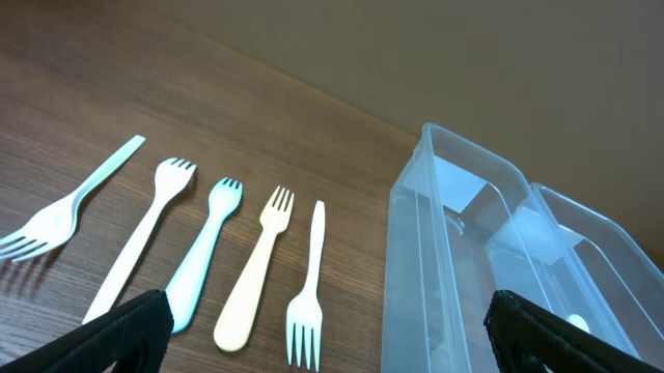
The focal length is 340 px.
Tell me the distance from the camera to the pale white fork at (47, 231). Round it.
The pale white fork at (47, 231) sits about 0.21 meters away.

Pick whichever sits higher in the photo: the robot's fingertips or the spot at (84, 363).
The robot's fingertips are higher in the photo.

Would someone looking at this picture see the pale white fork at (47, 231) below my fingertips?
No.

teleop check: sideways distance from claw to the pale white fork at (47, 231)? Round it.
Roughly 0.18 meters to the left for the pale white fork at (47, 231).

